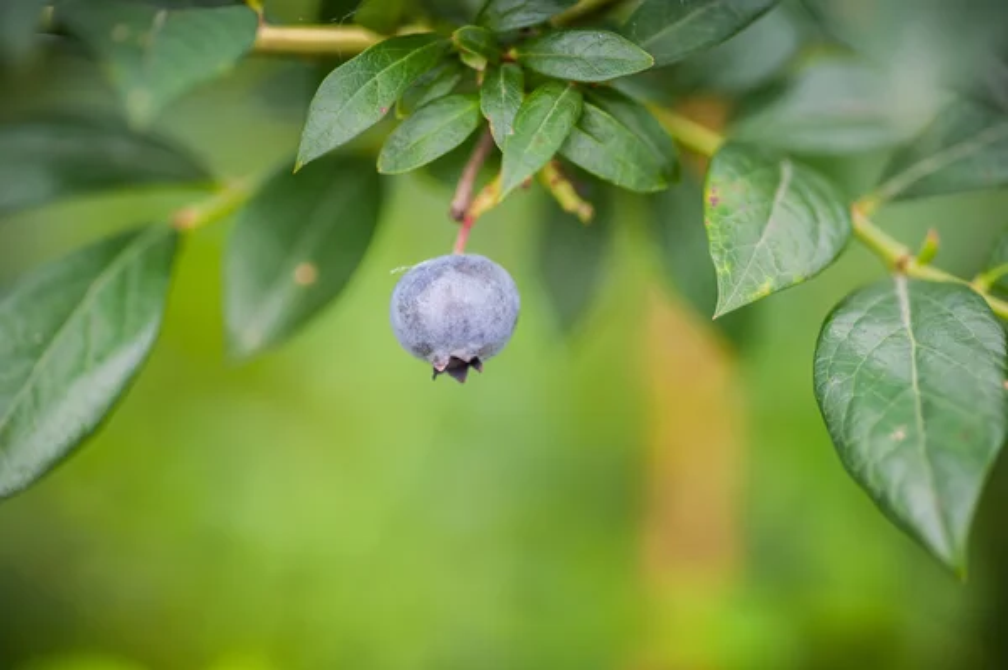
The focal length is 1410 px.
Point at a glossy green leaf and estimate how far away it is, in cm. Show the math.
Position in the image: (296, 249)
Opposite edges: (229, 348), (360, 158)
Apparent span = √((360 − 229)² + (348 − 158)²) = 231 px
True span ≈ 3.2 cm
Distance from the camera = focal length × true span ÷ apparent span = 1410 × 3.2 ÷ 231 = 19.5 cm
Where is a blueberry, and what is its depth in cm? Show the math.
Position in the image: (454, 313)
Opposite edges: (393, 331), (516, 291)
Apparent span = √((516 − 393)² + (331 − 291)²) = 129 px
True span ≈ 1.4 cm
Distance from the camera = focal length × true span ÷ apparent span = 1410 × 1.4 ÷ 129 = 15.3 cm
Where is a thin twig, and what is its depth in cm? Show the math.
Position in the image: (471, 177)
Opposite edges: (454, 219), (489, 130)
Apparent span = √((489 − 454)² + (219 − 130)²) = 96 px
True span ≈ 1.1 cm
Distance from the camera = focal length × true span ÷ apparent span = 1410 × 1.1 ÷ 96 = 16.2 cm
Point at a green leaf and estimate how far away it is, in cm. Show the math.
Position in the image: (916, 403)
Opposite edges: (892, 279), (953, 568)
Apparent span = √((953 − 892)² + (568 − 279)²) = 295 px
True span ≈ 2.9 cm
Distance from the camera = focal length × true span ÷ apparent span = 1410 × 2.9 ÷ 295 = 13.9 cm
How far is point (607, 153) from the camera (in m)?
0.15
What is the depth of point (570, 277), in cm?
23.3
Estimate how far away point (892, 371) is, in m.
0.14
